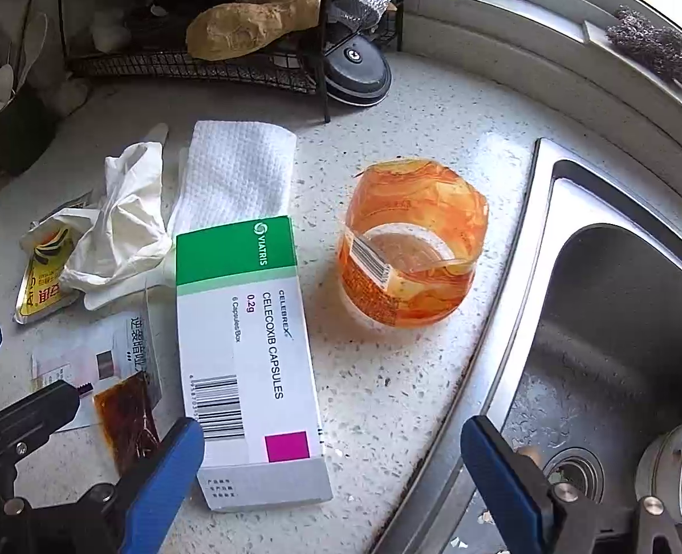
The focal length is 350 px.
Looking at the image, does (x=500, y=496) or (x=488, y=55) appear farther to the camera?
(x=488, y=55)

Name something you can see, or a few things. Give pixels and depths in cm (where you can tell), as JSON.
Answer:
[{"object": "steel sink", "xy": [617, 334], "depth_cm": 28.1}, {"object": "paper towel", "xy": [240, 169], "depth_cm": 20.5}, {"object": "orange plastic tub", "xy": [414, 255]}, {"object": "crumpled white glove", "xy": [126, 226], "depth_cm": 15.8}, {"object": "yellow yeast packet", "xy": [44, 277], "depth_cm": 18.5}, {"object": "green-and-white medicine box", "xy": [246, 357], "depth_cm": 13.2}]

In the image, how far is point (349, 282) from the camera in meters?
0.149

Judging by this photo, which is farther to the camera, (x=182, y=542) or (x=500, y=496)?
(x=182, y=542)

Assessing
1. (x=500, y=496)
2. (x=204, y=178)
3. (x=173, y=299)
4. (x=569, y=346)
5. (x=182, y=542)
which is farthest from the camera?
(x=569, y=346)

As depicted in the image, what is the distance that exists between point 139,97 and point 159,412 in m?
0.318

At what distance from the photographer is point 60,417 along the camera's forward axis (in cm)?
9.4

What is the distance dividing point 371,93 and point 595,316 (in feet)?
0.962

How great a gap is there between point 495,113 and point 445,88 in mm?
47

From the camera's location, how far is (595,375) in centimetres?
32.0

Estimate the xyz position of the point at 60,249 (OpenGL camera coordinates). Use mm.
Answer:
(-203, 28, -194)

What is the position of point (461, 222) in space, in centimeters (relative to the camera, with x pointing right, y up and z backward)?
(4.4, 2.1, -12.2)

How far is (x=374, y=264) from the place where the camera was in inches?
4.95

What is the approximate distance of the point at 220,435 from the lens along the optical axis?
12.1 cm

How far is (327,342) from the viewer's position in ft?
0.534

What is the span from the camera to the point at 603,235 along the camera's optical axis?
0.684 ft

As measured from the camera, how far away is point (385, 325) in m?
0.166

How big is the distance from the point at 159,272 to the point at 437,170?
0.485ft
